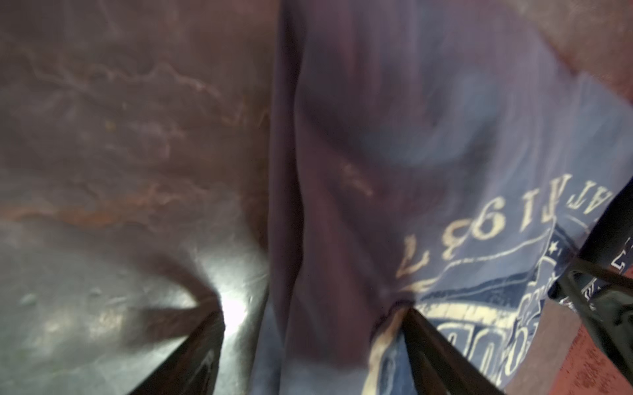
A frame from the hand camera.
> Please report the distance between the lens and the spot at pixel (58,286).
2.8 inches.
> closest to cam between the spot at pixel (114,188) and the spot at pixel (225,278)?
The spot at pixel (114,188).
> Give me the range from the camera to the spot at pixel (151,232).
3.1 inches.
